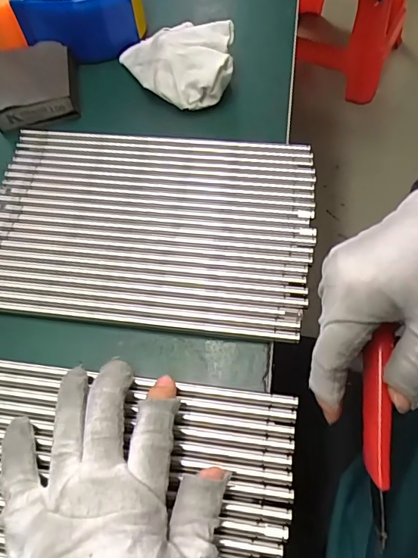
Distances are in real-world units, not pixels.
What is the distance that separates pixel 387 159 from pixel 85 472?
54.55 inches

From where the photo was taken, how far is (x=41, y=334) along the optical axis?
30.0 centimetres

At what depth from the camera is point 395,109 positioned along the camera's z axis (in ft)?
4.619

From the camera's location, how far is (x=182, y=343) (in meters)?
0.291

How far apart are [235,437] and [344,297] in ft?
0.330

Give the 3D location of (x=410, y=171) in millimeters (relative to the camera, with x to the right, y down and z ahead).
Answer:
(640, -340, 1372)

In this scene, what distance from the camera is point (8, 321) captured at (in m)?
0.306

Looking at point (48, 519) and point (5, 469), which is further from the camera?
point (5, 469)

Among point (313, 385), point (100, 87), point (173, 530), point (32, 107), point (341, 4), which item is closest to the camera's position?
point (173, 530)

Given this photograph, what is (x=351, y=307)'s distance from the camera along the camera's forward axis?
0.222 m

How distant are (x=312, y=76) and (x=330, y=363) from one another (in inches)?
49.92

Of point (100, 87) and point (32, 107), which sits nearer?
point (32, 107)

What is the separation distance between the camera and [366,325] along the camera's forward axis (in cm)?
22.3

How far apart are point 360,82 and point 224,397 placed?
142.7 cm

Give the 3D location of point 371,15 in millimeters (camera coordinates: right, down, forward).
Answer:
(466, -754, 1228)

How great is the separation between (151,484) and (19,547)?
0.223 ft

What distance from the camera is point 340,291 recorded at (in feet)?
0.753

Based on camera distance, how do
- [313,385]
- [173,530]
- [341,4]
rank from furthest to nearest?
[341,4], [313,385], [173,530]

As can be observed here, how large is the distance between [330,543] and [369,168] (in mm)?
1189

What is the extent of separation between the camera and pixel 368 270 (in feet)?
0.732

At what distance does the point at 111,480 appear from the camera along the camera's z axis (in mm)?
219

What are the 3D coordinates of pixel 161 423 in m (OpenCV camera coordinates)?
(-0.024, 0.075, 0.238)
